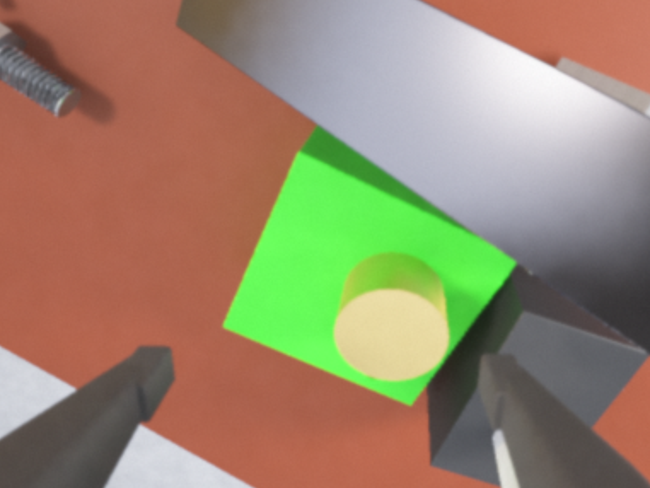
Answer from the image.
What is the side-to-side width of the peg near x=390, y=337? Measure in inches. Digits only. 1.7
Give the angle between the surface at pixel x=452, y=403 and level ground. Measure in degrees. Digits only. 90
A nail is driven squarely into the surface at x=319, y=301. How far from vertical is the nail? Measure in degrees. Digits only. 0
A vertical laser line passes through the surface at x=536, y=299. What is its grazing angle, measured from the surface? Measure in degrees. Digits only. 0
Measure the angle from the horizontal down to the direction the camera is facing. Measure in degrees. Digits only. 60
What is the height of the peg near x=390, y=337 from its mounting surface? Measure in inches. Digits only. 1.1
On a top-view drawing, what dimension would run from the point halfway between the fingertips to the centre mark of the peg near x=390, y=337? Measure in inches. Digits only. 1.1
